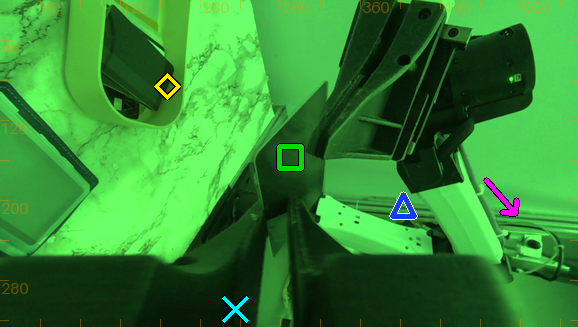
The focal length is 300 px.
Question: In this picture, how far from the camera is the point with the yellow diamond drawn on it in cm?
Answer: 31.3 cm or so.

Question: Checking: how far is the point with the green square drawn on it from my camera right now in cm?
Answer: It's about 13.4 cm away.

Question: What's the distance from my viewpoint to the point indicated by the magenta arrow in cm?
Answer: The depth is 70.2 cm.

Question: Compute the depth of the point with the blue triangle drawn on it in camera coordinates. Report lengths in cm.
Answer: Roughly 78.3 cm.

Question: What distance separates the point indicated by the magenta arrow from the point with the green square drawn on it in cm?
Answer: Around 79.1 cm, point to point.

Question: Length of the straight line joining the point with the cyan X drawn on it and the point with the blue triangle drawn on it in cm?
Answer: It comes to 78.9 cm.

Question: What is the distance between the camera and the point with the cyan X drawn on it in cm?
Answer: Its depth is about 6.1 cm.

